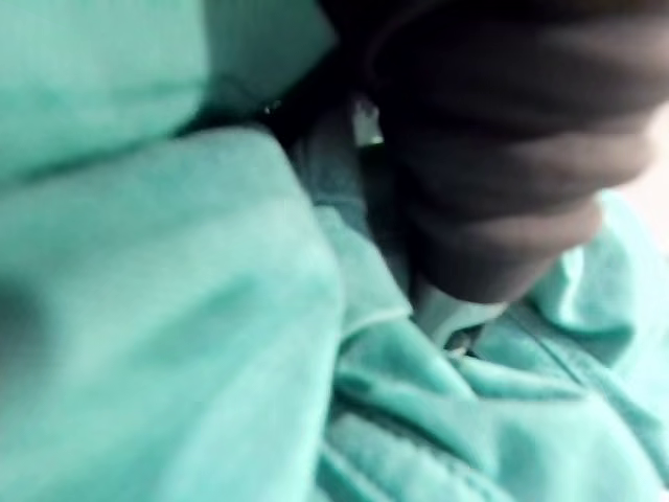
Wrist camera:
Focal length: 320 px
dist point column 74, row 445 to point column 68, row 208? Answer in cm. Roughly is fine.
7
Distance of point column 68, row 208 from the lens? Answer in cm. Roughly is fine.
9
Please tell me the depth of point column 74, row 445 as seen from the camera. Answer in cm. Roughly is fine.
9
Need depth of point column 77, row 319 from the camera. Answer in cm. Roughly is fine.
9
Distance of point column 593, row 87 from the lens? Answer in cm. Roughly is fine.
8
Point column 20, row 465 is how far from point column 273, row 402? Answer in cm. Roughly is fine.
7
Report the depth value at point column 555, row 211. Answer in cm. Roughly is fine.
8
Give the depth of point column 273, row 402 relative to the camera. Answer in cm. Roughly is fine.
10
